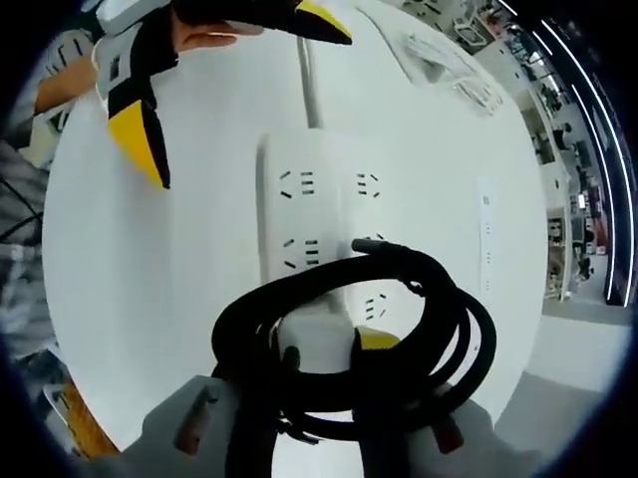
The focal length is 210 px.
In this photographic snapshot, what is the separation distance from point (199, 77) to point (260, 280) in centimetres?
21.7

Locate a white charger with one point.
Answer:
[317,345]

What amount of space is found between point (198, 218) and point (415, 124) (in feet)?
0.822

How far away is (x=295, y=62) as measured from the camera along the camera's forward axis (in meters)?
0.171

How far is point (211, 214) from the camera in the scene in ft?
0.500

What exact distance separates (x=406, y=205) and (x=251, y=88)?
7.61 inches

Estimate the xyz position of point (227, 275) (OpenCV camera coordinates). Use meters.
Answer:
(-0.072, 0.030, 0.156)

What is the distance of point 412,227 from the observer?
0.196m

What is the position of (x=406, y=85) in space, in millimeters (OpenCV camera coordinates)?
(119, -206, 209)

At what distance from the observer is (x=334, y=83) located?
17.9 centimetres

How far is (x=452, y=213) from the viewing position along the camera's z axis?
0.217 metres

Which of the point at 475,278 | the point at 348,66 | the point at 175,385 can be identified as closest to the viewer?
the point at 175,385

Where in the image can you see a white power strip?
(317, 221)

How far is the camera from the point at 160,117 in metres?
0.137

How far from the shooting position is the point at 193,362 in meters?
0.146

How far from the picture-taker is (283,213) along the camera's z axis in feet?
0.496

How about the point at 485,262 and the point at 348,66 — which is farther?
the point at 485,262

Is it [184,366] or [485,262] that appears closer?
[184,366]

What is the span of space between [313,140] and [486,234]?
0.925ft
